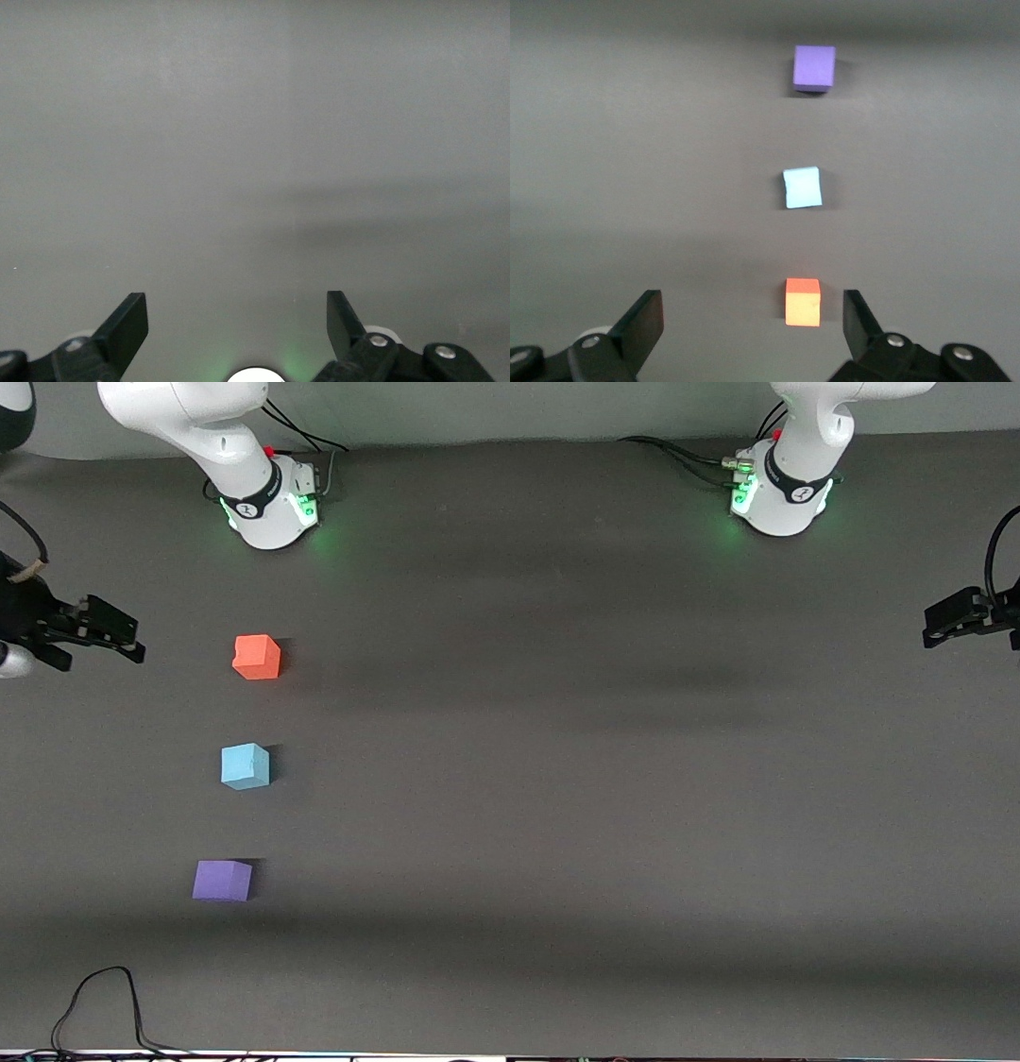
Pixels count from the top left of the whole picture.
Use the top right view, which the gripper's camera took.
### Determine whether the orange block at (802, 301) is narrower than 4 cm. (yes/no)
No

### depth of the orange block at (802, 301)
54.5 cm or so.

